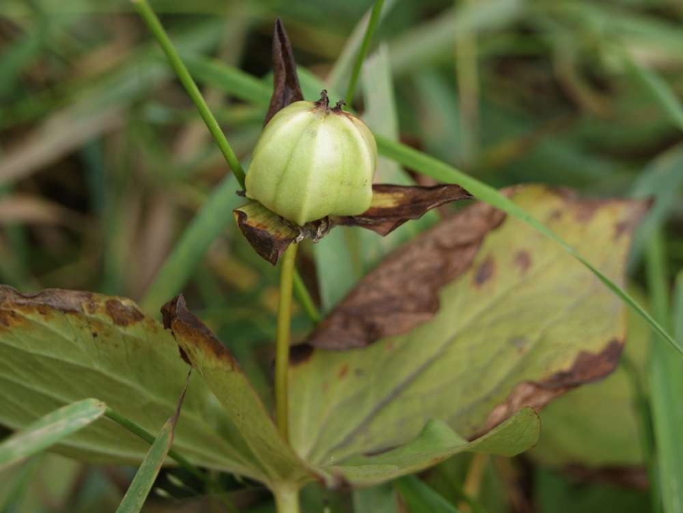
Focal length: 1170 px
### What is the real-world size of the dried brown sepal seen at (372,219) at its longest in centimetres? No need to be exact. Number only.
3

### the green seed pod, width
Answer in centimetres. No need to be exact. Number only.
2

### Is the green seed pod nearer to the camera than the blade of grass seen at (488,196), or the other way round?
green seed pod

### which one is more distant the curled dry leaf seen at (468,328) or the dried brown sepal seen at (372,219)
curled dry leaf

